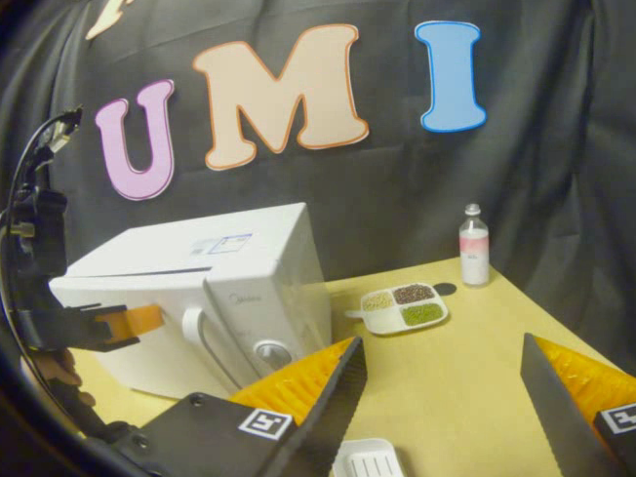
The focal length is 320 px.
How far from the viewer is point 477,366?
39.7 centimetres

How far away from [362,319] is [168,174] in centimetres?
57.8

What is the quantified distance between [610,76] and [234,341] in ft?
3.298

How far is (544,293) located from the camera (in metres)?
0.779

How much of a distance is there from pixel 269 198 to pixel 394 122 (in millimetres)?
331

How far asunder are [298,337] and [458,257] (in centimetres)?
55.8

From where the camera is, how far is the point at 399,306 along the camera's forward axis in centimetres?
59.6

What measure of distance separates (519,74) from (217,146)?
72.6cm

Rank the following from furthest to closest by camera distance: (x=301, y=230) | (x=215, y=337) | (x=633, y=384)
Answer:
(x=301, y=230)
(x=215, y=337)
(x=633, y=384)

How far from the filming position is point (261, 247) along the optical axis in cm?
38.0

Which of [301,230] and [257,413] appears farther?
[301,230]

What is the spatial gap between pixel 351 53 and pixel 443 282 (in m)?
0.606

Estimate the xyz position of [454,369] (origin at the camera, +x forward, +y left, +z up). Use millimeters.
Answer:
(408, -186, -230)

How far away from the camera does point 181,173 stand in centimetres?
68.7

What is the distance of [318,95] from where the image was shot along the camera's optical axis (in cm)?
59.7

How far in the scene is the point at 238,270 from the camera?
0.323 meters

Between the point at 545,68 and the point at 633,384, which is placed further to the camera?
the point at 545,68

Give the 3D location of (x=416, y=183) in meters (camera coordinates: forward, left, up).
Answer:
(0.677, -0.218, 0.141)

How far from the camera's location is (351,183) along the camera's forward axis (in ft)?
2.234

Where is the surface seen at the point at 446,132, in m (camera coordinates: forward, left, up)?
(0.621, -0.273, 0.270)

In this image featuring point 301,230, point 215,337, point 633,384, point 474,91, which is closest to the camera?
point 633,384

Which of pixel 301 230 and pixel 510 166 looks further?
pixel 510 166

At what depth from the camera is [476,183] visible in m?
0.661
